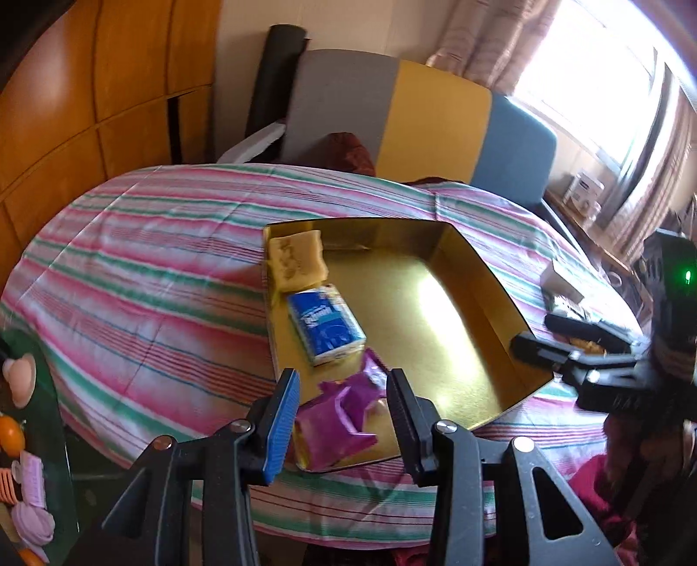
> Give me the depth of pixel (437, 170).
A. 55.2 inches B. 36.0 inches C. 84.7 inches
B
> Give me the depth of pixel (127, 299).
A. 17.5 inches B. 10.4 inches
B
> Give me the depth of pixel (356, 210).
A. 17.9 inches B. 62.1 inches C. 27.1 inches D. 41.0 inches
A
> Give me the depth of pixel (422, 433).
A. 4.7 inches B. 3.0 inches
B
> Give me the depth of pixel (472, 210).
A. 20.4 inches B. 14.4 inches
A
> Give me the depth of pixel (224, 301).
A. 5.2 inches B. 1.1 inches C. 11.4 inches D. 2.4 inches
C
